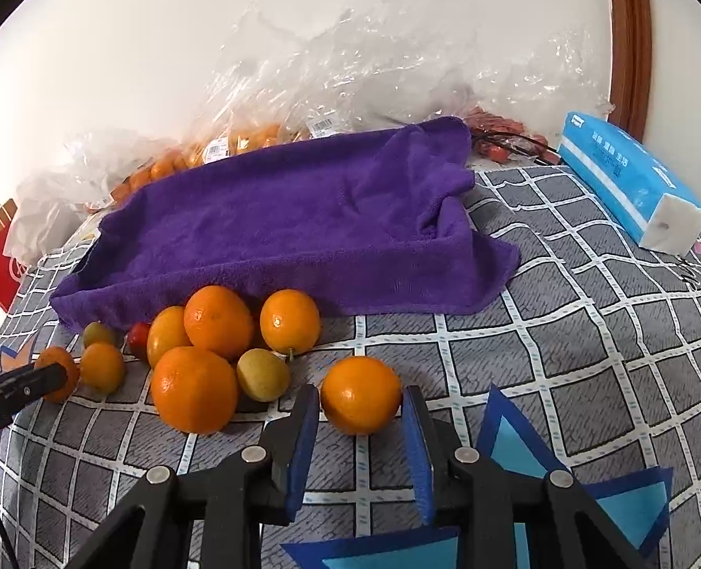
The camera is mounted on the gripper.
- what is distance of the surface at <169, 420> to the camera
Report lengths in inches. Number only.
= 4.5
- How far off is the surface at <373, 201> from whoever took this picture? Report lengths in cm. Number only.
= 25.3
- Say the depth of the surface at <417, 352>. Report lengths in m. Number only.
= 0.151
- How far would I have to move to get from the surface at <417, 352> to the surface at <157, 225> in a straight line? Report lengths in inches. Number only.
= 12.2
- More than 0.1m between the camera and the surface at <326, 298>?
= Yes
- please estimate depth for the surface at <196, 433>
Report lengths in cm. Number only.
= 11.8
